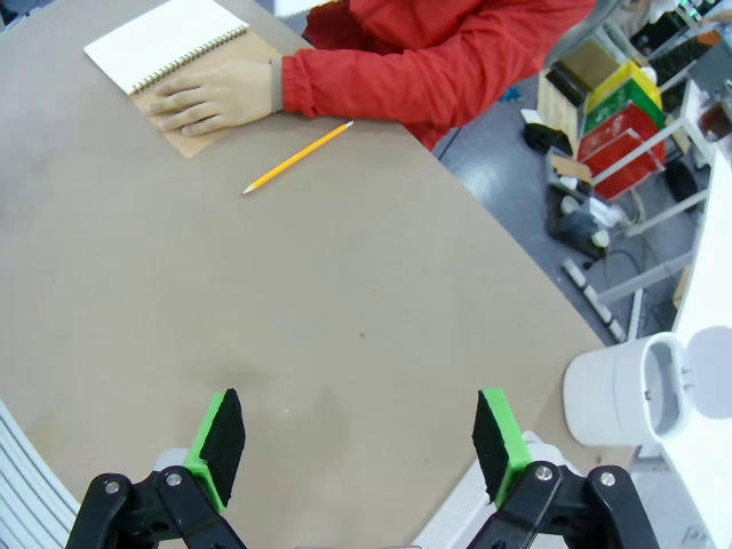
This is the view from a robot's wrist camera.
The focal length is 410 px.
In camera coordinates, the notebook at pixel (166, 45) has a depth of 47 cm.
Between the spot at (582, 116) and the spot at (378, 304), the object deeper in the scene is the spot at (582, 116).
Straight-line distance, the notebook at pixel (166, 45) to the spot at (371, 328): 47 cm.
Seen from the camera, the spot at (371, 328) lies at a depth of 45 cm.
Of the spot at (395, 117) and the spot at (46, 279), the camera is closer to the spot at (46, 279).
The spot at (411, 333) lies at roughly 46 cm from the camera.
